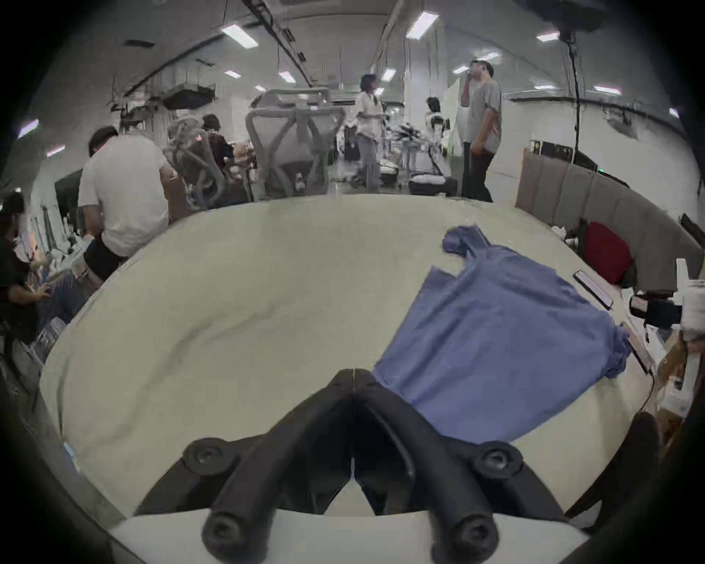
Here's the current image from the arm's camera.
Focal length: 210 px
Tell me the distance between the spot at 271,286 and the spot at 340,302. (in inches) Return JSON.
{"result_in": 5.4}
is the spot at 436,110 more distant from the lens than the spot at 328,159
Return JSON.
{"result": true}
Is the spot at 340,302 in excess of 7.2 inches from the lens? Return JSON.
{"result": true}
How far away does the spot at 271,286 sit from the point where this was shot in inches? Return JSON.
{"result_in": 14.4}
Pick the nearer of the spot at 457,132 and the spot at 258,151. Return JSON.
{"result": "spot at 258,151"}
